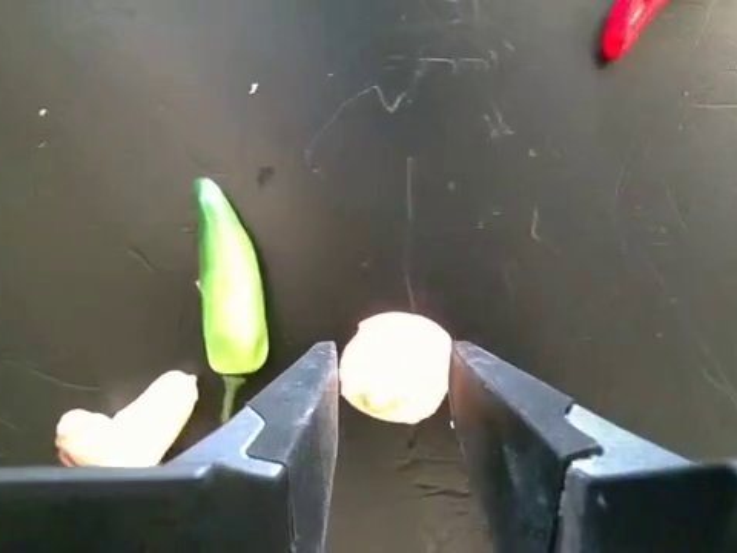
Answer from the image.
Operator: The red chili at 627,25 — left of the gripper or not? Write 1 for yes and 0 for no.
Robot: 0
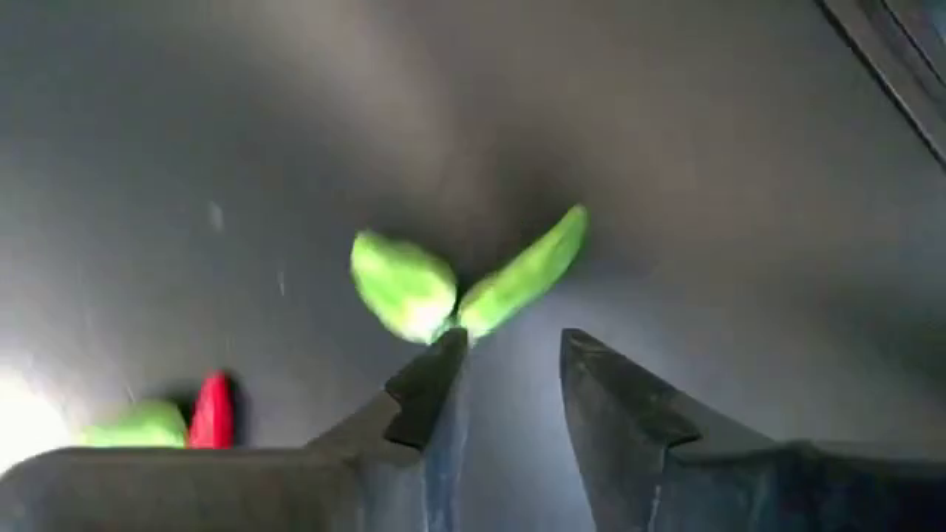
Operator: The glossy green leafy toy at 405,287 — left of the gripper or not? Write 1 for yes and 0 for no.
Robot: 1
